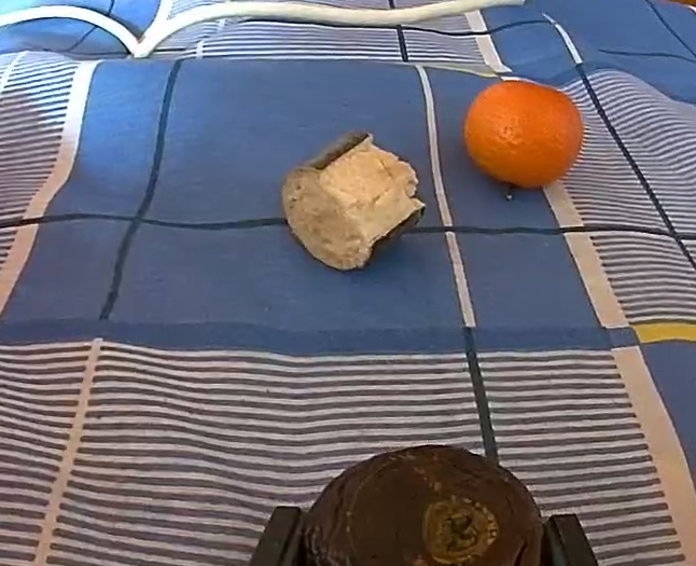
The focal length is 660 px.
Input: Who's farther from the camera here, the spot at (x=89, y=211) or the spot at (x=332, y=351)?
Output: spot at (x=89, y=211)
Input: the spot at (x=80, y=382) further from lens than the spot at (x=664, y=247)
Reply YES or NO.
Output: NO
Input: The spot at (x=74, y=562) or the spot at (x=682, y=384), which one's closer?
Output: spot at (x=74, y=562)
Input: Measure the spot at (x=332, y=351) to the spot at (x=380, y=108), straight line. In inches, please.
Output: 4.6
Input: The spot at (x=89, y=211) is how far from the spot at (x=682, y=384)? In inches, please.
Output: 7.2
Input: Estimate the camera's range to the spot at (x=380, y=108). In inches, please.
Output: 9.5
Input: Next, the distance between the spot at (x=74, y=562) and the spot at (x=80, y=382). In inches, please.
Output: 1.9
